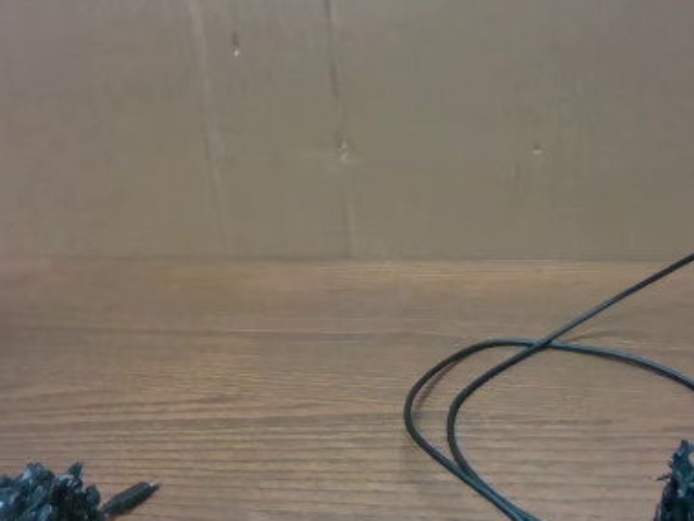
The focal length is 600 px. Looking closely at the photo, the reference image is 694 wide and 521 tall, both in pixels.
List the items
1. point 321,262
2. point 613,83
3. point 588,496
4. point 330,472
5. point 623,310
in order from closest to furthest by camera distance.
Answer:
point 588,496, point 330,472, point 623,310, point 613,83, point 321,262

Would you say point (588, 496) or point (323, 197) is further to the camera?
point (323, 197)

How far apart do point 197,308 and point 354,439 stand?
25.8 centimetres

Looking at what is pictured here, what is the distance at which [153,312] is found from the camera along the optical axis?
58.9cm

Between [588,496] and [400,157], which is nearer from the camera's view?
[588,496]

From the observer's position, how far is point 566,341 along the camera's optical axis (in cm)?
46.6

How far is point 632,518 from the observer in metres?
0.303

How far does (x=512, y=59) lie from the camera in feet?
1.802

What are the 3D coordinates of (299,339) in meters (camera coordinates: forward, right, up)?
(0.510, -0.040, -0.068)

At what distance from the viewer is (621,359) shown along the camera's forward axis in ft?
1.421

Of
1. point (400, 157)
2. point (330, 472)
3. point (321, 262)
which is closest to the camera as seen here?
point (330, 472)

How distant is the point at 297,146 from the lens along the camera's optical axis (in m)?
0.630

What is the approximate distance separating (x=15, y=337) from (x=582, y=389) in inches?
19.61

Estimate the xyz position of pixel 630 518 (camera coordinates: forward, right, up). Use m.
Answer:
(0.303, 0.150, -0.136)

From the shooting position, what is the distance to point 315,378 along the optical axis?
454 mm

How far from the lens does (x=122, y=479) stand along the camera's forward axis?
1.223 ft

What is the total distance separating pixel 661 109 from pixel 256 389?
0.432 metres

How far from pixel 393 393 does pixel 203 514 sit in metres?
0.153

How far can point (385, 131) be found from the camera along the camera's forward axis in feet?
1.973

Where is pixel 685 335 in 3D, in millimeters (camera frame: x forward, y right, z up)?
(453, 266, -59)

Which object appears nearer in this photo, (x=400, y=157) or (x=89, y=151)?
(x=400, y=157)

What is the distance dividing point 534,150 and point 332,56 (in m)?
0.216

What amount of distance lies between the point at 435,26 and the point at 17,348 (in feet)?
1.573
